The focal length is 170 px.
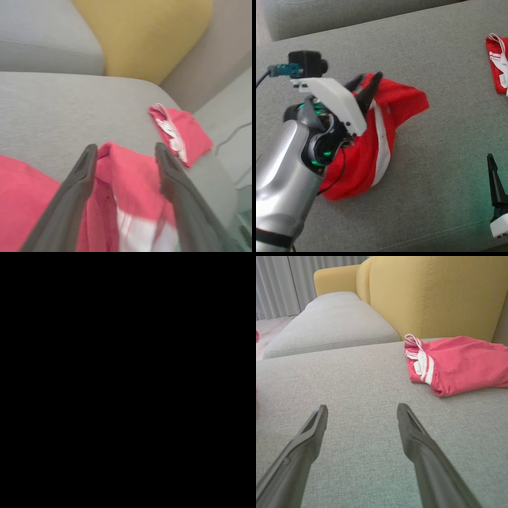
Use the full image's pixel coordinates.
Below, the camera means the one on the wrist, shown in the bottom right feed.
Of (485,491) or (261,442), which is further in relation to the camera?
(261,442)

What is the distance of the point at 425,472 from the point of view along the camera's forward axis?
0.07 m

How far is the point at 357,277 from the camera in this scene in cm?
253.4

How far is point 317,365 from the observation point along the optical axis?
35.0cm

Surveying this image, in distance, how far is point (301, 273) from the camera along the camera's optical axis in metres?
3.21

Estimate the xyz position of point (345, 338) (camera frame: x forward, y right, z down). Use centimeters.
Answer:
(66.4, -14.0, -16.7)

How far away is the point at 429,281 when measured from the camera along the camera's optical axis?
0.57m

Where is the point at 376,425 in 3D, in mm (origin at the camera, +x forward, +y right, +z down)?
(212, -7, 54)

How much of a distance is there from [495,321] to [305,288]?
366.0 cm

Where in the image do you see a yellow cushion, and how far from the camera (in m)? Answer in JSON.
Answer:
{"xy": [432, 291], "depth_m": 0.578}

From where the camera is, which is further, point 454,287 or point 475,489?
point 454,287

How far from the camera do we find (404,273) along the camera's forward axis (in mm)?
676

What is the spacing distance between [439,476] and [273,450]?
18.8 centimetres

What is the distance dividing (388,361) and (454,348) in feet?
0.39

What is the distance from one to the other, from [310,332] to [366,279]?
118.7cm

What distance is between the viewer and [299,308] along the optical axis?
3472mm

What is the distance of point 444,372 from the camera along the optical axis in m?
0.27

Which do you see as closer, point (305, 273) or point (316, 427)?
point (316, 427)
